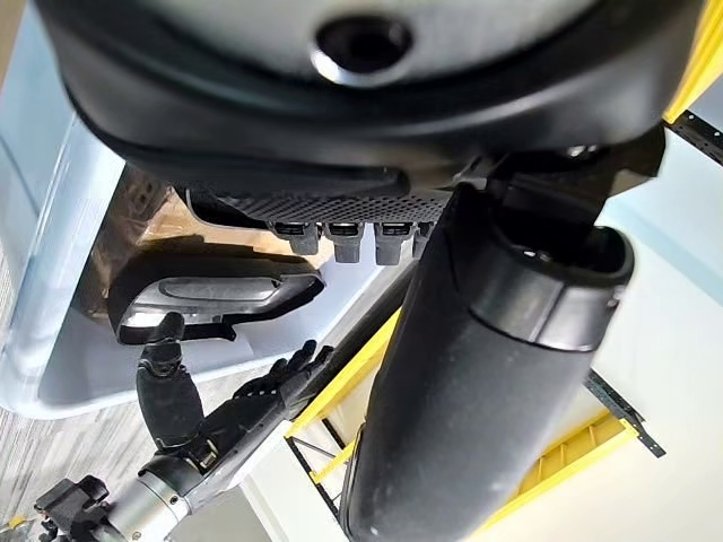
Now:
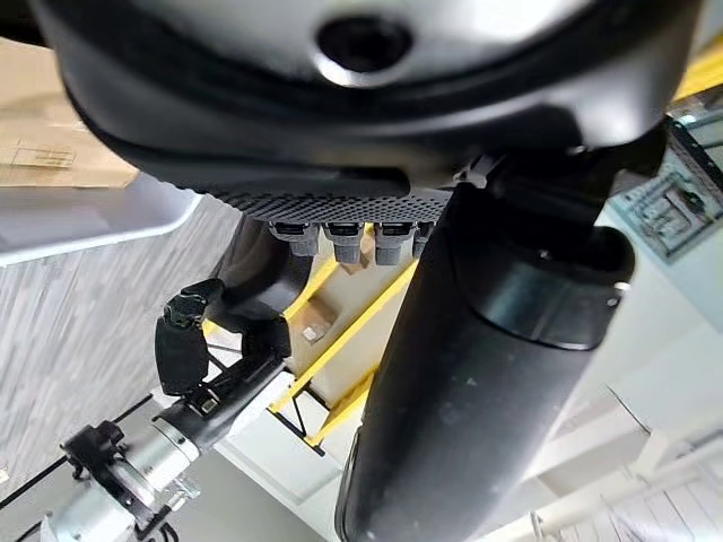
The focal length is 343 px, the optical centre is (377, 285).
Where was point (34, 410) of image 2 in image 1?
hidden
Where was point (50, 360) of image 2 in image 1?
hidden
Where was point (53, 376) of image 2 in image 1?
hidden
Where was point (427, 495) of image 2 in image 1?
moved
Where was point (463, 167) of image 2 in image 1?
on the gripper
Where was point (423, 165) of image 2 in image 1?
on the gripper
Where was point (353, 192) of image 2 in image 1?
on the gripper
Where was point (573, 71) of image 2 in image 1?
on the gripper
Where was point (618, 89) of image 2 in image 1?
on the gripper
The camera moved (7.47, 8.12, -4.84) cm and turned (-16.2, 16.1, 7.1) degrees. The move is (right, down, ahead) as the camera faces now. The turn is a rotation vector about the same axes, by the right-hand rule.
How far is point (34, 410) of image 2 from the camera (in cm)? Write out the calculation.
Match in image 1: hidden, so can't triangulate
Estimated depth ≈ 153.2 cm
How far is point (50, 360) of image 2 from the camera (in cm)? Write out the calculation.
Match in image 1: hidden, so can't triangulate
Estimated depth ≈ 137.8 cm
